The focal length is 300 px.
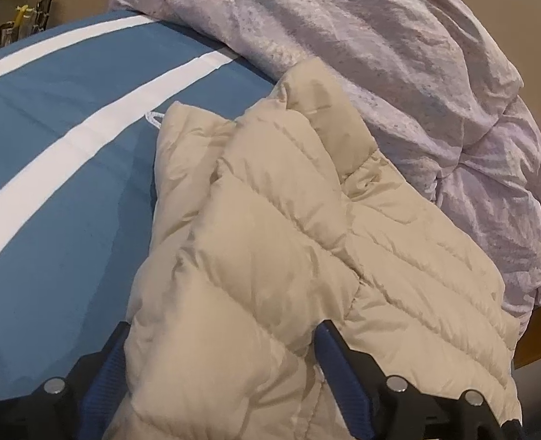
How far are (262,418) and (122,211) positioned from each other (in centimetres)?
12.4

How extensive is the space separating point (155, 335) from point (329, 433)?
8.1 cm

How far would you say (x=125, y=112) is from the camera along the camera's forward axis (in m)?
0.19

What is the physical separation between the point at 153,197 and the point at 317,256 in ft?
0.33

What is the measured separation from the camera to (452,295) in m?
0.18

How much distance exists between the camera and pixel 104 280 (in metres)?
0.12

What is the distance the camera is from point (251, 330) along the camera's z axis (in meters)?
0.10

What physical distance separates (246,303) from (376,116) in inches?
15.22

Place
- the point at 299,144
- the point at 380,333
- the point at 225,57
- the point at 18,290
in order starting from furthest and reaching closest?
the point at 225,57
the point at 299,144
the point at 380,333
the point at 18,290

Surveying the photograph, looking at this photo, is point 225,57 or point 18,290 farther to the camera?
point 225,57

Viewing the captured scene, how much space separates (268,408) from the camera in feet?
0.30

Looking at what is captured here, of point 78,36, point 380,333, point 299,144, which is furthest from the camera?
point 78,36

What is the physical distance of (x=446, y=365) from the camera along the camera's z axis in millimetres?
132

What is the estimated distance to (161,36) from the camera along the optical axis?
303 millimetres

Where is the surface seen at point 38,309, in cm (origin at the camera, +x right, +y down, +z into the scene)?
(-9.4, 3.5, 8.9)

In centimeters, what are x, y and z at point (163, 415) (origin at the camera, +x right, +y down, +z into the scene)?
(-2.9, 5.5, 6.6)

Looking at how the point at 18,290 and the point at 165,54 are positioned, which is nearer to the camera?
the point at 18,290

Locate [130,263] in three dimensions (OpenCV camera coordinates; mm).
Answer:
(-68, 21, 132)

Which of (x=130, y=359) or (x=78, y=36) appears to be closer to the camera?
(x=130, y=359)

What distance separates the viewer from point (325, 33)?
0.35 m

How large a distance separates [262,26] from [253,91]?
114 millimetres

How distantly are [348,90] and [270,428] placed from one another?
41.4cm

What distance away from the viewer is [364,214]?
19.4 cm
